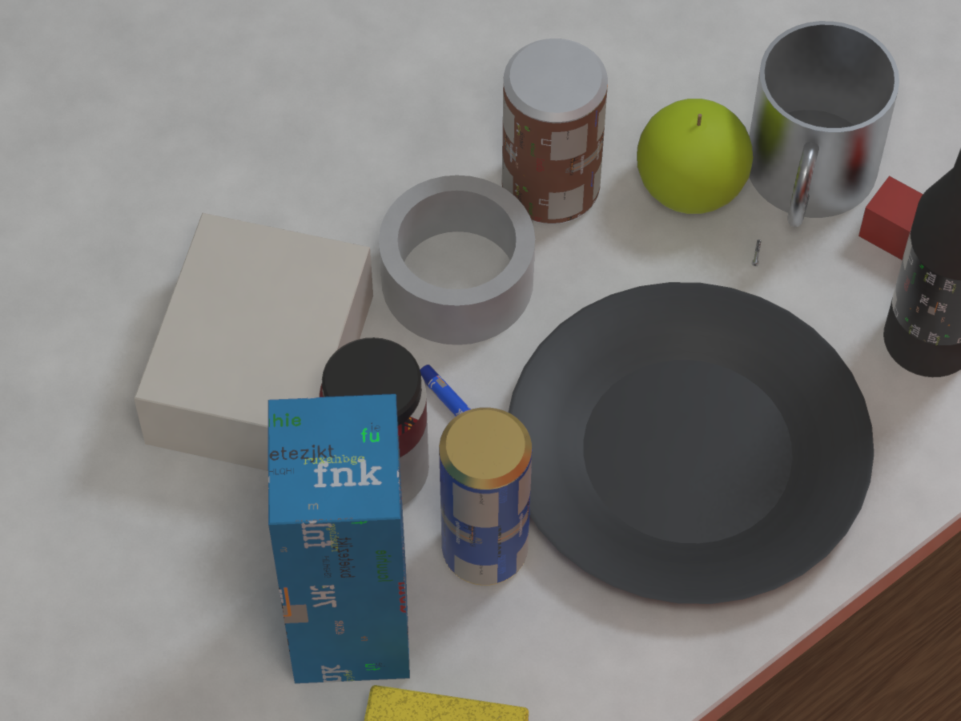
Question: From this vantage point, how far off is the box near [248, 335]?
a: 26.9 ft
b: 4.9 ft
c: 8.7 ft
d: 15.3 ft
Answer: b

Question: From this vantage point, how far off is the spot at pixel [297, 281]?
a: 5.0 ft
b: 1.9 ft
c: 3.1 ft
Answer: a

Question: From this vantage point, how far off is the spot at pixel [330, 671]?
a: 8.0 ft
b: 4.7 ft
Answer: b

Question: From this vantage point, how far off is the spot at pixel [842, 368]?
a: 5.0 ft
b: 2.3 ft
Answer: a

Question: From this vantage point, how far off is the battery near [443, 390]?
a: 5.1 ft
b: 9.2 ft
Answer: a

Question: From this vantage point, how far off is the can near [484, 495]?
a: 6.5 ft
b: 2.1 ft
c: 4.5 ft
d: 3.1 ft
Answer: c

Question: dist the battery near [443, 390] to the spot at pixel [434, 106]?
a: 0.4 ft
b: 0.8 ft
Answer: b

